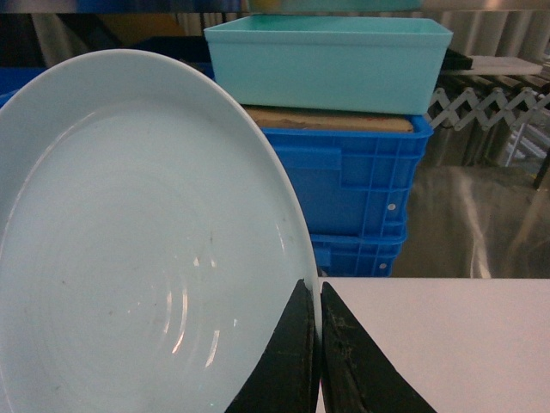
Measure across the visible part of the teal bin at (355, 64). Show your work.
Physical size ≈ 30.4 cm
Opposite edges: (212, 61), (440, 67)
Size in pixels = √((440 − 212)² + (67 − 61)²) = 228 px
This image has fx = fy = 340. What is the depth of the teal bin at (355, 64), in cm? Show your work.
Distance from the camera = focal length × physical size ÷ size in pixels = 340 × 30.4 ÷ 228 = 45.3 cm
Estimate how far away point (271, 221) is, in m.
0.104
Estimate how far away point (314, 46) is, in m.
0.448
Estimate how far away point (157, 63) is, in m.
0.113
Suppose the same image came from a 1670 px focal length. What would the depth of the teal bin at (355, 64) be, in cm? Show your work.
Distance from the camera = focal length × physical size ÷ size in pixels = 1670 × 30.4 ÷ 228 = 222.7 cm
